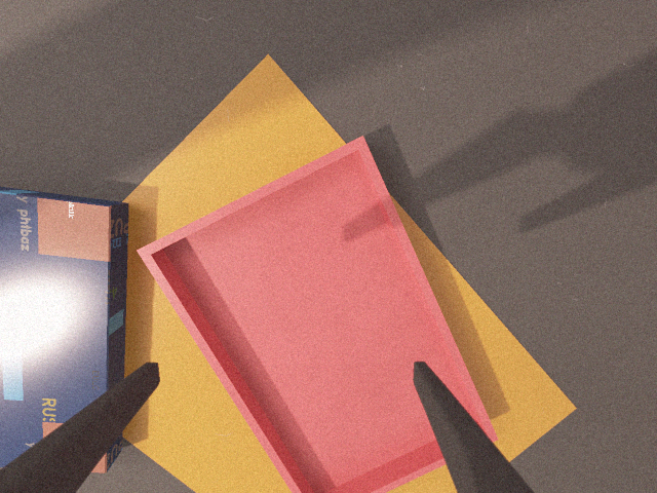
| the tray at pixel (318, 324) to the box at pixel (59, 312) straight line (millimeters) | 159 |
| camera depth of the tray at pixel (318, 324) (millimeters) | 237 |
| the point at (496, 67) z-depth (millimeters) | 215 |
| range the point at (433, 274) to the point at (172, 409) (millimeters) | 211 |
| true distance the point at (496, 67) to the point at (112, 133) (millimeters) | 242 |
